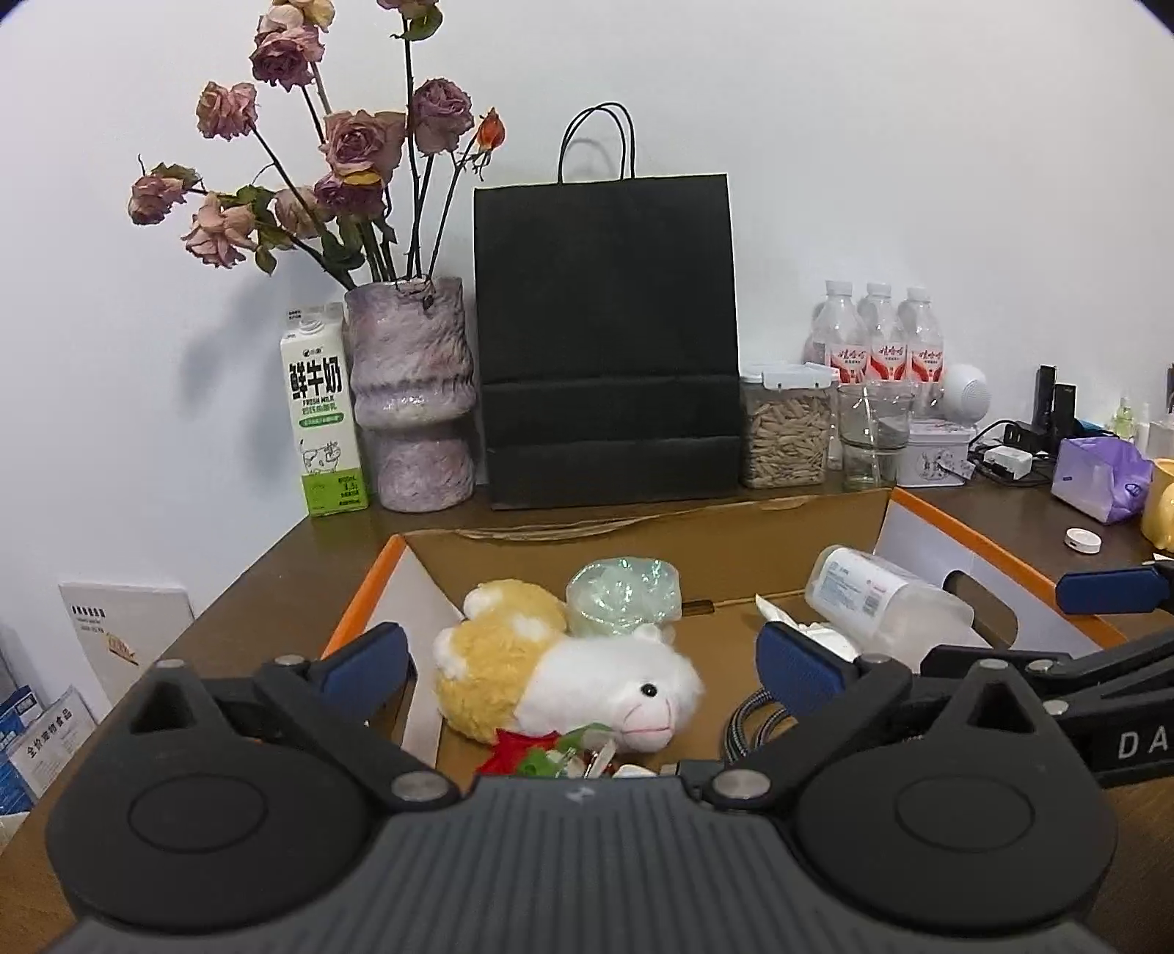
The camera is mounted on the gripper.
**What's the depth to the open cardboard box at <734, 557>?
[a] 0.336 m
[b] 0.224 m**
a

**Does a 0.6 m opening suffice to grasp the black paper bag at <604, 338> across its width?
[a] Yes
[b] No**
a

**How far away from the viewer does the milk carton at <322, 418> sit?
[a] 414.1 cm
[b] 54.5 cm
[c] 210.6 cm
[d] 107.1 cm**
b

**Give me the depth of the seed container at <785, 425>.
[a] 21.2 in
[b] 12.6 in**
a

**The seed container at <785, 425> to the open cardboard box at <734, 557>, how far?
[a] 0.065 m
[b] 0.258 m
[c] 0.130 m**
b

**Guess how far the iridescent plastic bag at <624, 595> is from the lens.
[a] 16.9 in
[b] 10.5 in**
b

